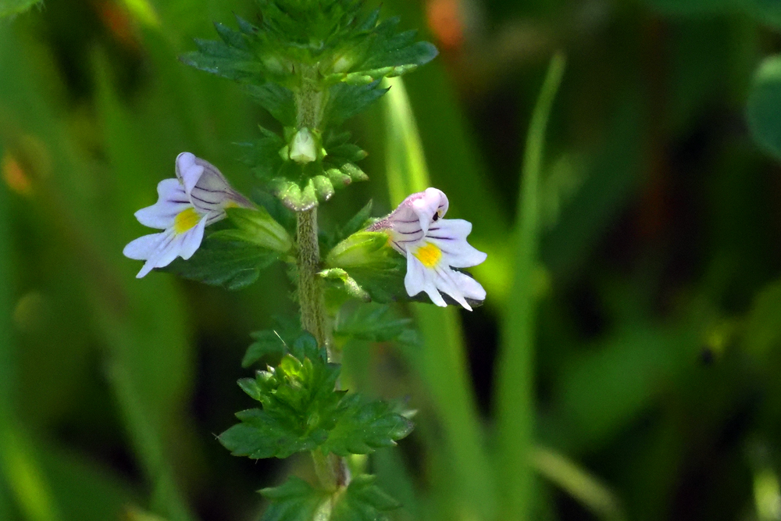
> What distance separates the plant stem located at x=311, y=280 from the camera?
10.3 cm
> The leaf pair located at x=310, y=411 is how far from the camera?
10.1 cm
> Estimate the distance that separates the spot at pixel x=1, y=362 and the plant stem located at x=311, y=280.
5.6 cm
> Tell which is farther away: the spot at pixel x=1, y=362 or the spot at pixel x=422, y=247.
The spot at pixel x=1, y=362
